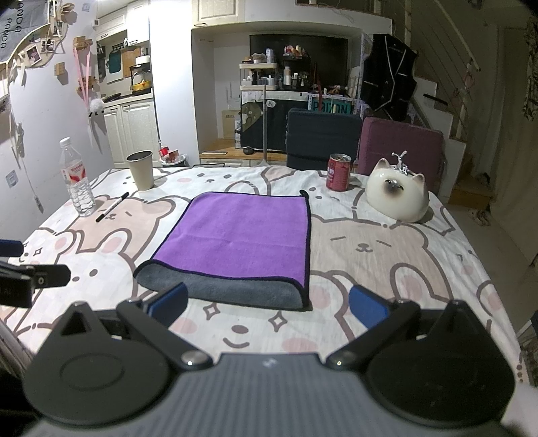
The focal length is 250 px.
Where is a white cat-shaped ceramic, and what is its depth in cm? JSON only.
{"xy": [396, 192], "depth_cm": 52.6}
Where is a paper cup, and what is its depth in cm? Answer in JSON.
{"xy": [141, 163], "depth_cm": 61.6}
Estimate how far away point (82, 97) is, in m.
0.84
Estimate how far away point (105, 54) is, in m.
2.08
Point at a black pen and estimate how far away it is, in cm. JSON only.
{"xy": [126, 195], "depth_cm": 64.5}
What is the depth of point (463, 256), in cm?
43.7
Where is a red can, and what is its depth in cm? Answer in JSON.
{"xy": [339, 167], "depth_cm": 62.4}
